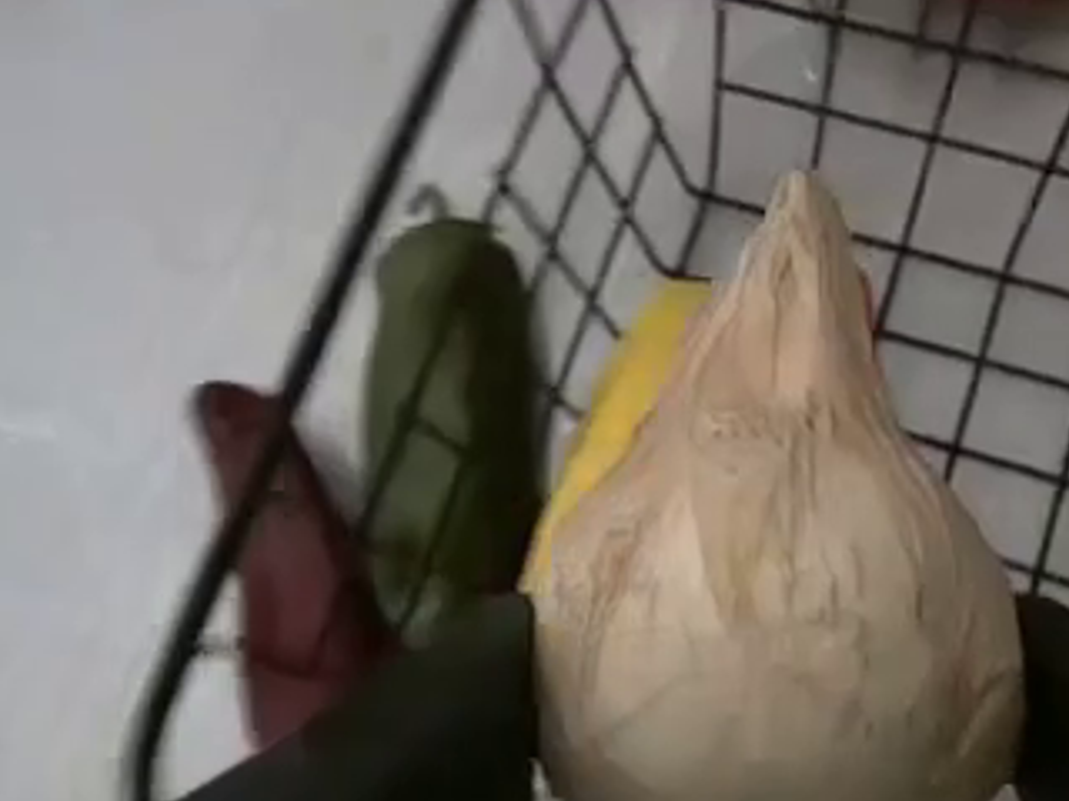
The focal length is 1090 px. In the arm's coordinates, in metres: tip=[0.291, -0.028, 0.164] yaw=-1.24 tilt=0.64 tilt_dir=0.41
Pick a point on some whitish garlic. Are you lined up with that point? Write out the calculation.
Whitish garlic: pixel (776, 585)
Spot straight below the gripper: (769, 649)
Error right in the picture ~ 0.000 m
Error up in the picture ~ 0.002 m
Picture right, in the arm's axes = (cos(yaw), sin(yaw)) = (cos(-1.24), sin(-1.24)) = (0.325, -0.946)
Picture up, in the arm's axes = (-sin(yaw), cos(yaw)) = (0.946, 0.325)
Move = error right * picture right + error up * picture up = 0.000 * (0.325, -0.946) + 0.002 * (0.946, 0.325) = (0.002, 0.001) m
Target = tip + move = (0.291, -0.028) + (0.002, 0.001) = (0.293, -0.027) m
Distance to move = sqrt(0.002**2 + 0.001**2) = 0.002 m
Lined up (within 0.02 m)? 0.002 < 0.02, so yes
